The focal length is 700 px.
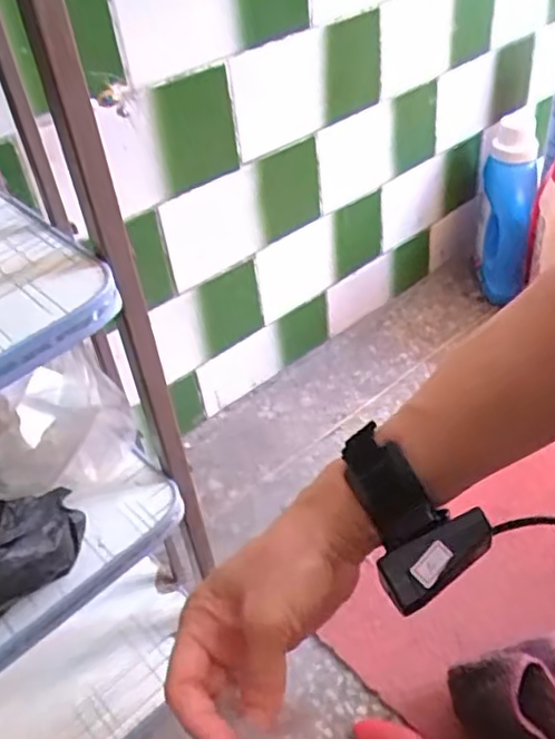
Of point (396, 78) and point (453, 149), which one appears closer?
point (396, 78)

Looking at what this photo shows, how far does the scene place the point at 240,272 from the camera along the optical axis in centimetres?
76.8

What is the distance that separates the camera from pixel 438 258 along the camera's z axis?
1054 millimetres

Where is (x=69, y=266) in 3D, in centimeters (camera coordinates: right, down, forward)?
(-10.6, -5.3, 36.2)

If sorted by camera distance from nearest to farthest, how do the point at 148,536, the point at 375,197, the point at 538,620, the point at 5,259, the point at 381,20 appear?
the point at 5,259
the point at 148,536
the point at 538,620
the point at 381,20
the point at 375,197

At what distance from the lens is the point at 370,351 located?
3.106 feet

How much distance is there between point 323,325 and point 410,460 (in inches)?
21.23

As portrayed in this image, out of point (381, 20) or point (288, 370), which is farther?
point (288, 370)

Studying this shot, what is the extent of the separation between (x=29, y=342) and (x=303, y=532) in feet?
0.60

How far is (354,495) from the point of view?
408mm

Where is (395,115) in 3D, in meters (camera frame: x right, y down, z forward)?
(0.140, -0.303, 0.821)

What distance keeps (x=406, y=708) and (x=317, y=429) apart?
346 mm

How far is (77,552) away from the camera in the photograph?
436mm

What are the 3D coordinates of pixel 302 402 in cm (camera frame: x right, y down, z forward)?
(3.2, 4.2, 89.1)

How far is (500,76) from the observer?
3.052 ft

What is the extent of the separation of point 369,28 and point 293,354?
397 millimetres

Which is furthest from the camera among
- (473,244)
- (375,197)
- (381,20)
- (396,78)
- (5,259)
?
(473,244)

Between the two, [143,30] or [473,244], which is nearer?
[143,30]

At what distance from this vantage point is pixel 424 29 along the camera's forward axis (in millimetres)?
773

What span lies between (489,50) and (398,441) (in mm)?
693

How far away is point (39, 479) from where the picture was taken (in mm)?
425

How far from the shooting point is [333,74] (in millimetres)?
750
